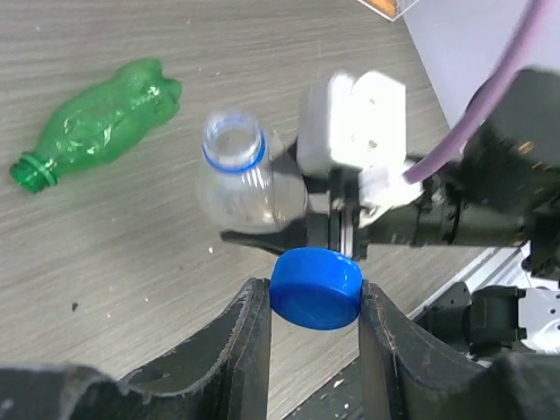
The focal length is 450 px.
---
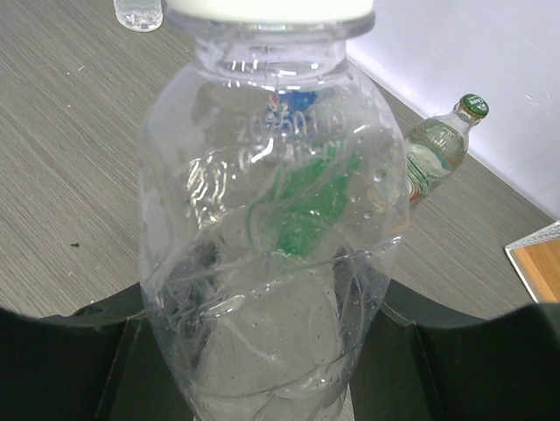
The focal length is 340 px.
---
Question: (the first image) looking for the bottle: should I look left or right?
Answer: left

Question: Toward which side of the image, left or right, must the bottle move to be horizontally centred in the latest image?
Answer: left

